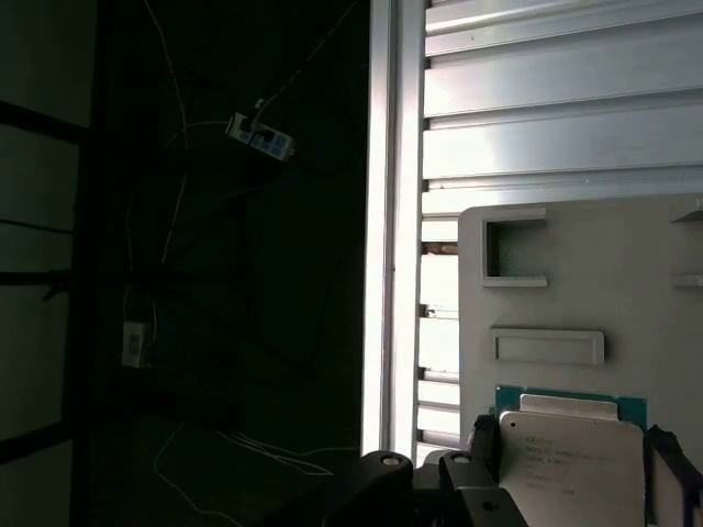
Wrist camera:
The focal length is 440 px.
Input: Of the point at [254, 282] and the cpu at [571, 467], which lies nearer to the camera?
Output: the cpu at [571, 467]
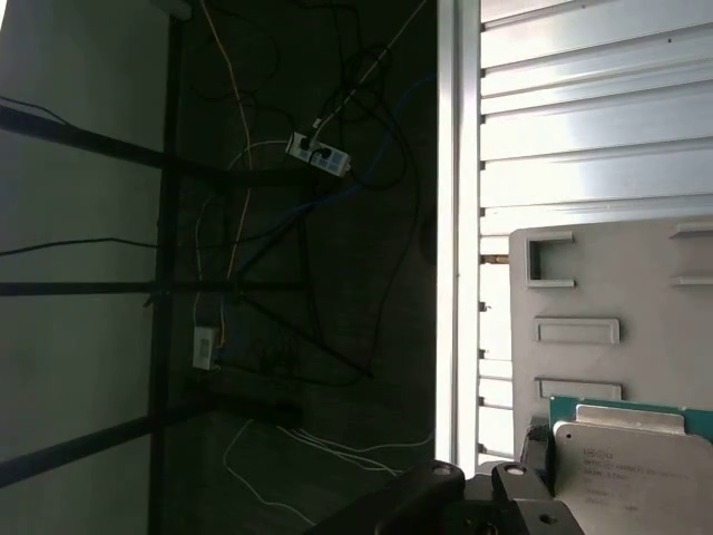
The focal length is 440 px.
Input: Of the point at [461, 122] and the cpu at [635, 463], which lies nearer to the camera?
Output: the cpu at [635, 463]
